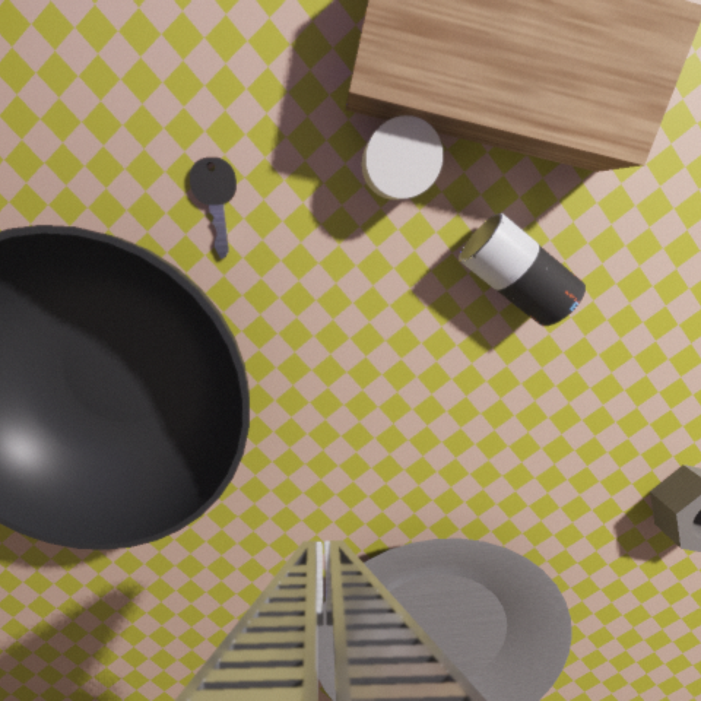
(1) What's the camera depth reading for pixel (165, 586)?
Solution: roughly 27.5 cm
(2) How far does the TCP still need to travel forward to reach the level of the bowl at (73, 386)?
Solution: roughly 9.3 cm
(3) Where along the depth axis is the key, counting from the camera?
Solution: roughly 20.9 cm
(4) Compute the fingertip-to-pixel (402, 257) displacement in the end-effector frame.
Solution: 3.9 cm right; 8.6 cm up; 9.4 cm forward
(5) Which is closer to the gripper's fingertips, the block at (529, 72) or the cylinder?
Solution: the cylinder
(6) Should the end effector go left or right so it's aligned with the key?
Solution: left
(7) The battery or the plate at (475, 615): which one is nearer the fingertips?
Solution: the battery
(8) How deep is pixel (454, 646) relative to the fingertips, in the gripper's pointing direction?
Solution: roughly 9.3 cm
